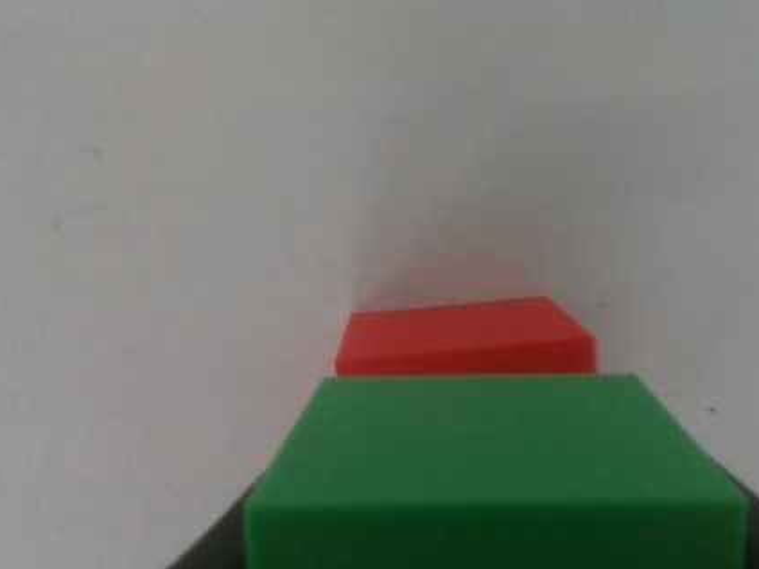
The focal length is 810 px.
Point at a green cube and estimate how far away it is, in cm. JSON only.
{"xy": [494, 507], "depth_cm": 8.8}
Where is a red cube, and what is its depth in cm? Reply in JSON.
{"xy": [463, 336], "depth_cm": 16.6}
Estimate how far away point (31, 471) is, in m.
0.194
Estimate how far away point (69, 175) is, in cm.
18.3
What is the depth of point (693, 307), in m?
0.199
